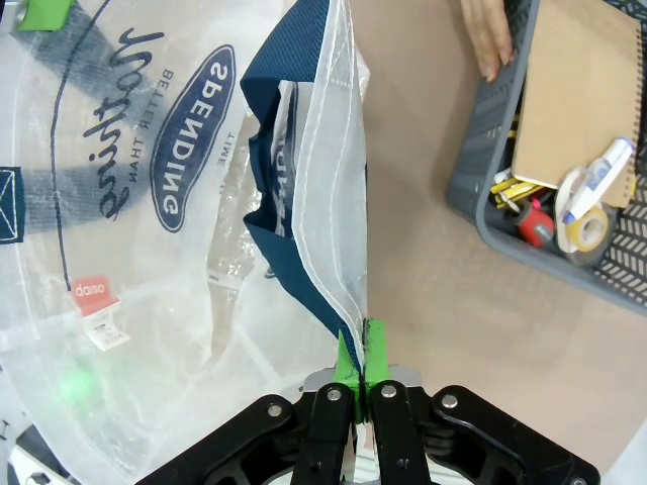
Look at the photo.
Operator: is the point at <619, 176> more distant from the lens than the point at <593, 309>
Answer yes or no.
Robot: No
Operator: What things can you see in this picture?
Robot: A clear bag with blue trim, a gray basket holding a notebook, tape and other stationery, a person's fingers, and a black gripper with green tips.
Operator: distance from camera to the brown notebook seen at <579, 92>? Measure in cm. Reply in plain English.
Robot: It's 27.8 centimeters away.
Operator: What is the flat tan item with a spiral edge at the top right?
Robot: A spiral notebook
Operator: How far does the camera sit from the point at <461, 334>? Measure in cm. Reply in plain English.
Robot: Looks like 39.1 centimeters.
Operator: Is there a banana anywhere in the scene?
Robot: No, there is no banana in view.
